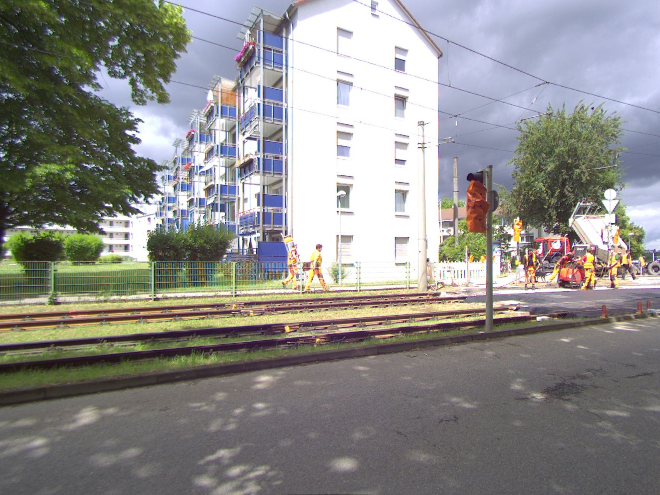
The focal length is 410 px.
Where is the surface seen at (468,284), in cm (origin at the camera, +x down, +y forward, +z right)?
(153, 1749, 600)

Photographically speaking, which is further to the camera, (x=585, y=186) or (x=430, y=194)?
(x=585, y=186)

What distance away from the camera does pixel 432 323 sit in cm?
880

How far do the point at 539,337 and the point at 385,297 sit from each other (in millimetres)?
5991

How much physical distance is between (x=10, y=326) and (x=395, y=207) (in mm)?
20003

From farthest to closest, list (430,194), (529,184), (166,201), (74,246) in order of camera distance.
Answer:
(166,201) > (529,184) > (74,246) > (430,194)

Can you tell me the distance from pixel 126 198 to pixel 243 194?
42.2 feet

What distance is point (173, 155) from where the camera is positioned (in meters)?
44.7

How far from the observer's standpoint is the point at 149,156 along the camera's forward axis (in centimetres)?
1568

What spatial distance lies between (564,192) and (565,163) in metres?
3.15

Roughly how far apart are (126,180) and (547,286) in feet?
57.6

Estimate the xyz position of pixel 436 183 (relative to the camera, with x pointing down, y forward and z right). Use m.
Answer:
(-3.90, 25.93, 6.78)

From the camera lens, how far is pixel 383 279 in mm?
19235

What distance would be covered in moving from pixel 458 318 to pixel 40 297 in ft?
36.1

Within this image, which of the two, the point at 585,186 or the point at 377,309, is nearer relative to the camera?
the point at 377,309

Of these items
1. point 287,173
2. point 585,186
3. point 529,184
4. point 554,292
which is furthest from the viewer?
point 529,184

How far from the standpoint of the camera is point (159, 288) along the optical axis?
1421 centimetres

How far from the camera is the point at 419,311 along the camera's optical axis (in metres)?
10.5

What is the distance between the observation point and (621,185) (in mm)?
49008

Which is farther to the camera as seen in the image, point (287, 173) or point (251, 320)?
point (287, 173)

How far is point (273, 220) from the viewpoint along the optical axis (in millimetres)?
21675

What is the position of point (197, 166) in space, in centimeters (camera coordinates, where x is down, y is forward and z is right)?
(-685, 3608, -1171)

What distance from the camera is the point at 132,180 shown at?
15.5 metres
